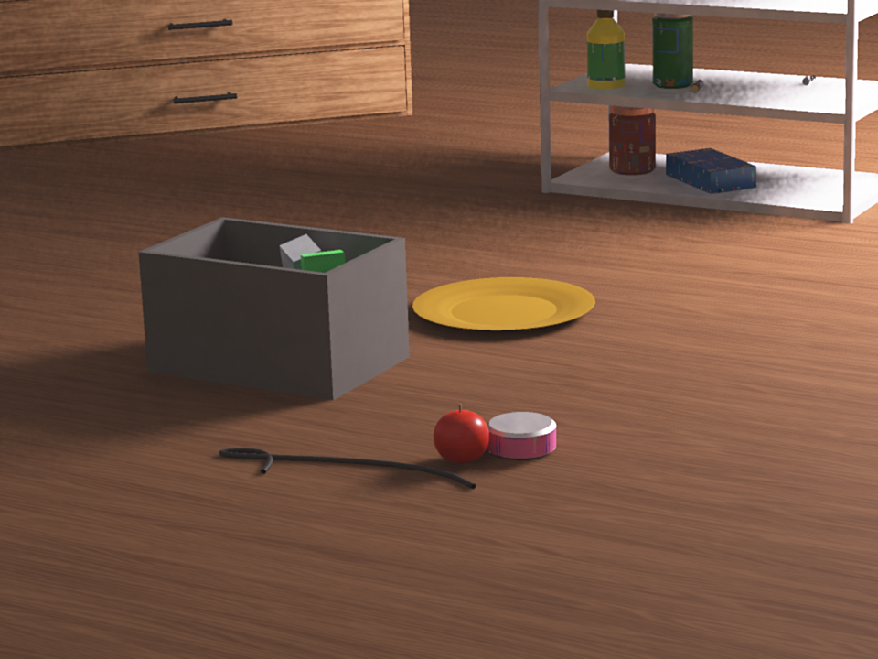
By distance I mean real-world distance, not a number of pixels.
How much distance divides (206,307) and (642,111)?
48.77 inches

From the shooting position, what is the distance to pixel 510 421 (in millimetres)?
2724

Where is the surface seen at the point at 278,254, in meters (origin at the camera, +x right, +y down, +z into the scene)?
(-0.225, -0.105, 3.144)

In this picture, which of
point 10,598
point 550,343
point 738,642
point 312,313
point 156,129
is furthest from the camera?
point 156,129

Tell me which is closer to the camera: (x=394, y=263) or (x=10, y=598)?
(x=10, y=598)

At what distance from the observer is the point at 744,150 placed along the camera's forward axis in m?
4.236

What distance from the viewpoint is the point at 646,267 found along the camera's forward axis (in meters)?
3.485

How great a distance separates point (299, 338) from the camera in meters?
2.927

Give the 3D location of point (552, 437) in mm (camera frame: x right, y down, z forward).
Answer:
(138, 131, 2706)

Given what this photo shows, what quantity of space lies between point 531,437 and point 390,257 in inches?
17.30

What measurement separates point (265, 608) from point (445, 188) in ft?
5.948

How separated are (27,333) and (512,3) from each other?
2987 mm

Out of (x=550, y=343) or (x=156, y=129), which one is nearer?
(x=550, y=343)

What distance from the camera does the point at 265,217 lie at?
386.7cm

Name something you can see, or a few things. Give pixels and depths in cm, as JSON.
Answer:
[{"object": "can", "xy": [521, 436], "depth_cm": 268.2}]

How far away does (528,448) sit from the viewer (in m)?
2.685

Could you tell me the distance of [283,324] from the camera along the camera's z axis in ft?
9.625

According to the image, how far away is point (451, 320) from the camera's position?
321.3 centimetres
